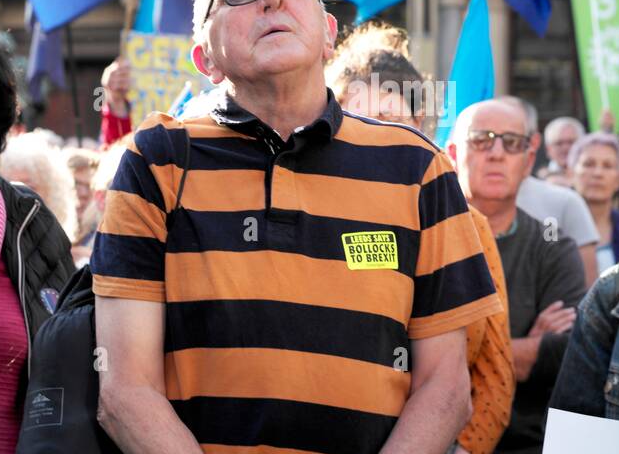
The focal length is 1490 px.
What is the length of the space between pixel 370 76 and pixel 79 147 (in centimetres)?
425

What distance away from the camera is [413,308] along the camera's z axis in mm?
3239

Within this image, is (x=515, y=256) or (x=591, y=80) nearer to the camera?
(x=515, y=256)

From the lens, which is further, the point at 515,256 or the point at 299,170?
the point at 515,256

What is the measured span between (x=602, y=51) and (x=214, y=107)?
969 cm

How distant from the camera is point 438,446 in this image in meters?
3.14

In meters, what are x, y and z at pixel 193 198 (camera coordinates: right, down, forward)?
(-0.24, -0.06, 3.11)

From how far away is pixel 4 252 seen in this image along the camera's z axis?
13.0 feet

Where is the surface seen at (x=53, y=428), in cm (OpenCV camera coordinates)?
(-52, 41, 309)

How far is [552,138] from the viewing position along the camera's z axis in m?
10.0

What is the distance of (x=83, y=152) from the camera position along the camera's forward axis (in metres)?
7.42

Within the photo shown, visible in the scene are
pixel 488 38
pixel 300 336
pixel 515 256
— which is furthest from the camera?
pixel 488 38

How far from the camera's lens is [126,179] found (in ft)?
10.3

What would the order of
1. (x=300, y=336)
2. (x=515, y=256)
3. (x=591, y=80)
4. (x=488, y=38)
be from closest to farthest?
(x=300, y=336), (x=515, y=256), (x=488, y=38), (x=591, y=80)

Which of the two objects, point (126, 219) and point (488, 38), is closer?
point (126, 219)

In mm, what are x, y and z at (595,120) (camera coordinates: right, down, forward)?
(2559, -950, 13163)

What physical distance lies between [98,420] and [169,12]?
9781mm

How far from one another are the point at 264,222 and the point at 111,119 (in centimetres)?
588

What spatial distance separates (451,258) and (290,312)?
0.40m

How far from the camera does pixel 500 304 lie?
337cm

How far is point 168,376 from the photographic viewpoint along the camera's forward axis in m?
3.11

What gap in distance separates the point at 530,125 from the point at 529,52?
1628 cm

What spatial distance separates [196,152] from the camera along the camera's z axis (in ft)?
10.4
